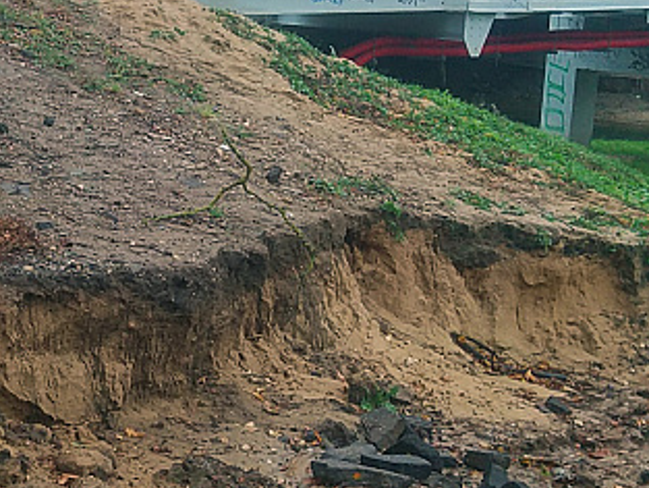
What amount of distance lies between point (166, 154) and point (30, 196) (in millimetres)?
1595

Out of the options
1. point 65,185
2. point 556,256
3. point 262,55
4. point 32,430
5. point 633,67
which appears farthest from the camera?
point 633,67

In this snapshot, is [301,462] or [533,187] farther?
[533,187]

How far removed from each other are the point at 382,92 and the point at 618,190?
102 inches

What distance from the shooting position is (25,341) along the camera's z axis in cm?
644

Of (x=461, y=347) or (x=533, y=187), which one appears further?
(x=533, y=187)

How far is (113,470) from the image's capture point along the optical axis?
6305mm

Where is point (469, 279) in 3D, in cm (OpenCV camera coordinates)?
(114, 28, 957)

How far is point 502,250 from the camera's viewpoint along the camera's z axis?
9678mm

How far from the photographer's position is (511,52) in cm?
1945

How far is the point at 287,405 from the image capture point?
7431 mm

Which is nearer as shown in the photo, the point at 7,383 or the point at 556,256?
the point at 7,383

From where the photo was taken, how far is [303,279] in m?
8.19

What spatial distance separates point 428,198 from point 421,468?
11.1ft

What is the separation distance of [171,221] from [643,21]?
13914 mm

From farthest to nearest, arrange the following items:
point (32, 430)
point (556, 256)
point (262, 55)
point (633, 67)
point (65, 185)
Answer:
point (633, 67) → point (262, 55) → point (556, 256) → point (65, 185) → point (32, 430)

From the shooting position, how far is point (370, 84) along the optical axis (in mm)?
12704

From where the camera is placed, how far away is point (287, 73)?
11.8 meters

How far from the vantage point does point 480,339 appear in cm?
935

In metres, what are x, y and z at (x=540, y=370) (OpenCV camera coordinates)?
(1.64, 0.98, 9.36)

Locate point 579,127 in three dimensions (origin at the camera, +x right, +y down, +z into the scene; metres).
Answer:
(4.57, -2.12, 22.06)

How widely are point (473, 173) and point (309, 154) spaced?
6.50 feet

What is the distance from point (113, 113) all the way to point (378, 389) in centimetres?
319
